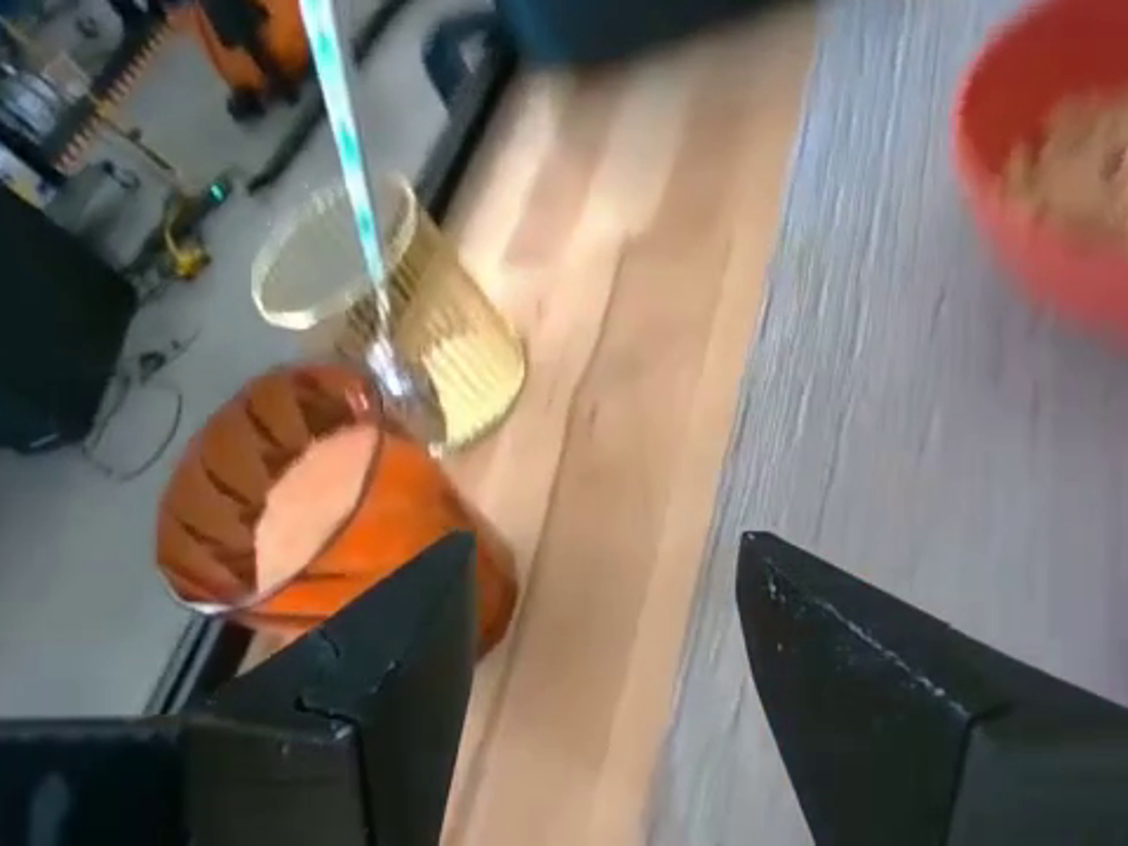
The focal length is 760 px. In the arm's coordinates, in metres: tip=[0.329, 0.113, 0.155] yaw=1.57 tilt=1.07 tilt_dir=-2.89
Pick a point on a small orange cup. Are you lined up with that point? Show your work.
Small orange cup: at (311, 508)
Spot straight below the gripper: (805, 798)
Gap right in the picture ≈ -0.136 m
Gap up in the picture ≈ 0.090 m
Picture right, in the arm's axes = (cos(yaw), sin(yaw)) = (cos(1.57), sin(1.57)) = (0.001, 1.000)
Picture up, in the arm's axes = (-sin(yaw), cos(yaw)) = (-1.000, 0.001)
Move = gap right * picture right + gap up * picture up = -0.136 * (0.001, 1.000) + 0.090 * (-1.000, 0.001) = (-0.090, -0.136) m
Target = tip + move = (0.329, 0.113) + (-0.090, -0.136) = (0.239, -0.023) m
Length of the move = sqrt((-0.090)^2 + (-0.136)^2) = 0.163 m
Lined up (within 0.02 m)? 0.163 >= 0.02, so no
